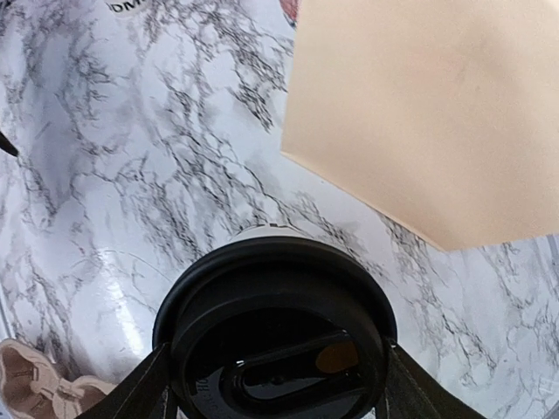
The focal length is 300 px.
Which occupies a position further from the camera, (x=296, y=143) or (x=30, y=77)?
(x=30, y=77)

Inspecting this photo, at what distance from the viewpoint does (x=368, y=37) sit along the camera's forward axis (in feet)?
0.376

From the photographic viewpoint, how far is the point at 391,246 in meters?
0.295

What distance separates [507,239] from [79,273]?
0.402 m

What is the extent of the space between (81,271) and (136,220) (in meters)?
0.086

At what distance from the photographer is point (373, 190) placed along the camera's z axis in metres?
0.266

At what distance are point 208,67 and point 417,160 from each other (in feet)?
0.871

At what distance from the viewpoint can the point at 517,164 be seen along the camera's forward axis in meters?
0.119

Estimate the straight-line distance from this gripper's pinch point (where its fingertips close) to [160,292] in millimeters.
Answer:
214

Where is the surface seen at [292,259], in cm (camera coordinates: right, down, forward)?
(0.6, 1.5, 8.7)

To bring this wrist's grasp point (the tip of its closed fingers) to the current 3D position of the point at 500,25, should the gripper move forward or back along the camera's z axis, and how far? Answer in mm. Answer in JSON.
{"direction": "back", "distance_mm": 25}

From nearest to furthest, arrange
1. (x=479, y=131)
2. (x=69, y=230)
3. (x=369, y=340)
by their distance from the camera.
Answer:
(x=369, y=340), (x=479, y=131), (x=69, y=230)

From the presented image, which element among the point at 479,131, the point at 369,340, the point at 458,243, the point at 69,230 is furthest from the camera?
the point at 69,230

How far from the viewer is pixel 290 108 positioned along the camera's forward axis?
0.705 feet

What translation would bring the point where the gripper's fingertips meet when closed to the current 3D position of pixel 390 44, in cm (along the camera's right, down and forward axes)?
(5.0, -12.2, 1.7)

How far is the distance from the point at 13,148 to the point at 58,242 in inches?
5.44

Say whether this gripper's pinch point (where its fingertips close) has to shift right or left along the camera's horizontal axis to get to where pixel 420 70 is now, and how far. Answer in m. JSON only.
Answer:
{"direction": "right", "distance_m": 0.064}

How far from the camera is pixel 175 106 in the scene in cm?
31.6

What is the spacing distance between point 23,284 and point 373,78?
399 millimetres

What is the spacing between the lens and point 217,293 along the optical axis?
83 millimetres

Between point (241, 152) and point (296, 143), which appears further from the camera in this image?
point (241, 152)

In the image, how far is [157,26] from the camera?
34.3 cm

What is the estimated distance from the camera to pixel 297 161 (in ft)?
1.004

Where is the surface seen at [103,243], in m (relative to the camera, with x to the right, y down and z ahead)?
(-0.177, 0.038, 0.280)

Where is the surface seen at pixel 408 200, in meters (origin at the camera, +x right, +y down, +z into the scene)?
(0.117, -0.006, 0.242)

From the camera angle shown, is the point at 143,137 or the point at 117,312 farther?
the point at 143,137

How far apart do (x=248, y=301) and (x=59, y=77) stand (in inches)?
17.04
